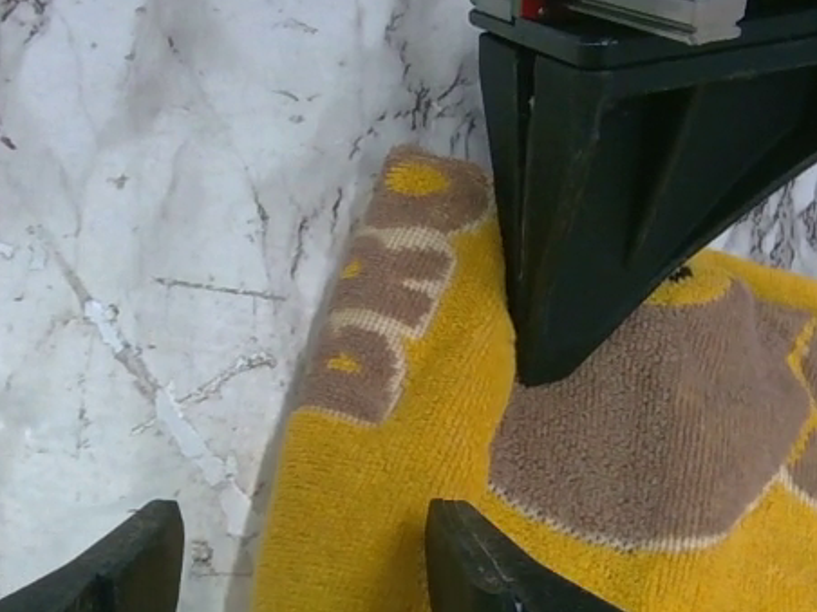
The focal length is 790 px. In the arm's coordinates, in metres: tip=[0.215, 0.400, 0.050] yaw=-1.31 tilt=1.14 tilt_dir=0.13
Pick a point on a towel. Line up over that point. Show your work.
Towel: at (790, 475)
Spot straight below the gripper: (287, 525)
Gap right in the picture: about 0.132 m
Gap up in the picture: about 0.015 m
Picture right, in the arm's axes = (cos(yaw), sin(yaw)) = (cos(-1.31), sin(-1.31)) = (0.258, -0.966)
Picture up, in the arm's axes = (-sin(yaw), cos(yaw)) = (0.966, 0.258)
Move = gap right * picture right + gap up * picture up = 0.132 * (0.258, -0.966) + 0.015 * (0.966, 0.258) = (0.049, -0.124) m
Goal = tip + move = (0.215, 0.400) + (0.049, -0.124) = (0.264, 0.276) m
Length of the move = sqrt(0.049^2 + (-0.124)^2) = 0.133 m
Lined up before the move (within 0.02 m)? 0.133 >= 0.02, so no
